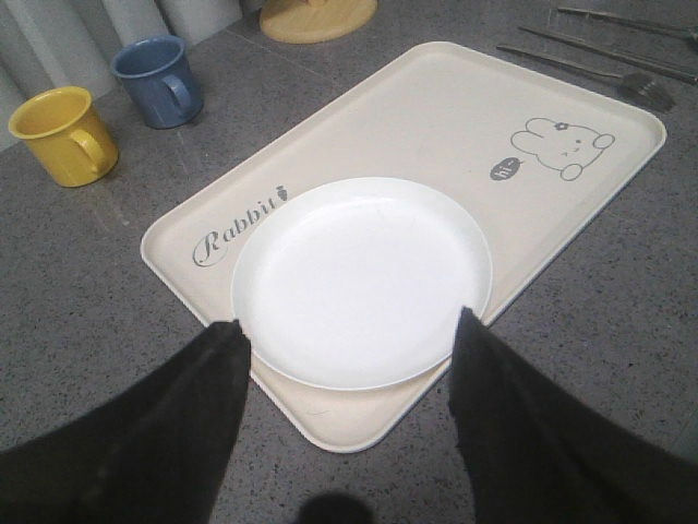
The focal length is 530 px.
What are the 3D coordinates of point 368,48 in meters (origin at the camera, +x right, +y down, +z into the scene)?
(0.021, -0.215, 0.610)

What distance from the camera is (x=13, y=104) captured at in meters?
0.58

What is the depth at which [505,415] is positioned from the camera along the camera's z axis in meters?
0.09

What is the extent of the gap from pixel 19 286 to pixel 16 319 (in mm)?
36

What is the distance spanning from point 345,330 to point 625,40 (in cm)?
42.1

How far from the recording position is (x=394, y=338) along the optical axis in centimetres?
35.4

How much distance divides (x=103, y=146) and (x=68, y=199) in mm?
60

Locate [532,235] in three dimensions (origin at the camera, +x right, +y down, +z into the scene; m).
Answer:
(0.135, -0.002, 0.397)

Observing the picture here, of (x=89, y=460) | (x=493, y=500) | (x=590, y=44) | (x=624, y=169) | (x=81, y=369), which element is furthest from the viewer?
(x=590, y=44)

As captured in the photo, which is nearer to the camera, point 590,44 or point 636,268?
point 636,268

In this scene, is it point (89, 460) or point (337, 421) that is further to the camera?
point (337, 421)

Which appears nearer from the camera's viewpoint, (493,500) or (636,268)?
(493,500)

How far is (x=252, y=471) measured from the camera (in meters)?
0.32

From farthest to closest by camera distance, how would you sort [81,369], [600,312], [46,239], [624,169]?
1. [46,239]
2. [624,169]
3. [81,369]
4. [600,312]

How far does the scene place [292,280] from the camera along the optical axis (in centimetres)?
39.8

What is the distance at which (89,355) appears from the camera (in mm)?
388

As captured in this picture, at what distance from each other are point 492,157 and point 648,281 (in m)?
0.16

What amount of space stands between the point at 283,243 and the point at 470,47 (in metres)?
0.32

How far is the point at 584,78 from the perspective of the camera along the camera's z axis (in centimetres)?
51.3

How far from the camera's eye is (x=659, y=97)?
1.567ft

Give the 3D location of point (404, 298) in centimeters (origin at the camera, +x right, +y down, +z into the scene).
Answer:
(3.8, 4.2, 37.3)

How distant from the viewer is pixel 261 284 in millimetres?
397

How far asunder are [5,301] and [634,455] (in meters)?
0.48
